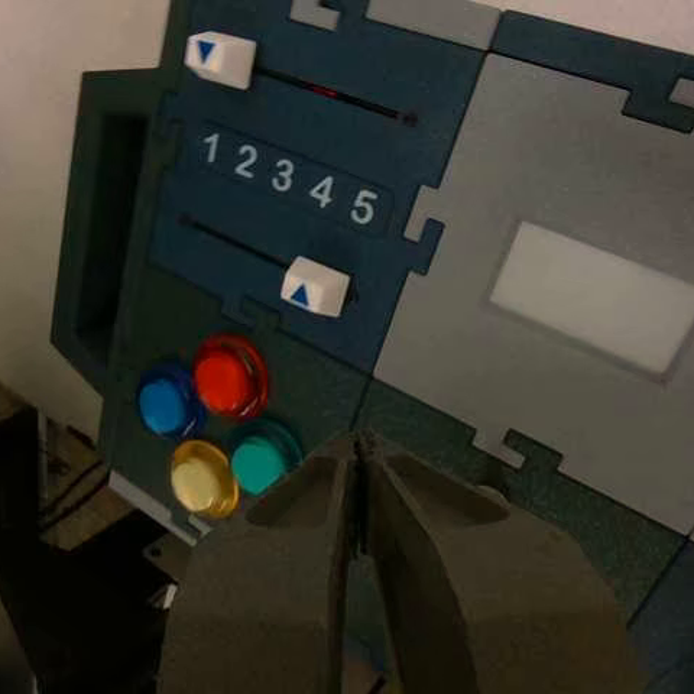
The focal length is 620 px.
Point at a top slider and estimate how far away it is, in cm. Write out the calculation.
Location: (221, 60)
Opposite edges: (185, 50), (252, 66)
Apparent size = √((252 − 185)² + (66 − 50)²) = 69 px
Physical size ≈ 2.1 cm
Depth = focal length × physical size ÷ apparent size = 620 × 2.1 ÷ 69 = 18.9 cm
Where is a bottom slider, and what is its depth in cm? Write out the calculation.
Location: (314, 286)
Opposite edges: (284, 275), (344, 299)
Apparent size = √((344 − 284)² + (299 − 275)²) = 65 px
Physical size ≈ 2.0 cm
Depth = focal length × physical size ÷ apparent size = 620 × 2.0 ÷ 65 = 19.1 cm
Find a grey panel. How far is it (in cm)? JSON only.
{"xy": [639, 304], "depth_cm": 15.5}
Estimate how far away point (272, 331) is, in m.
0.21
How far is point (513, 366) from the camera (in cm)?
17.5
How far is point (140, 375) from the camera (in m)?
0.25
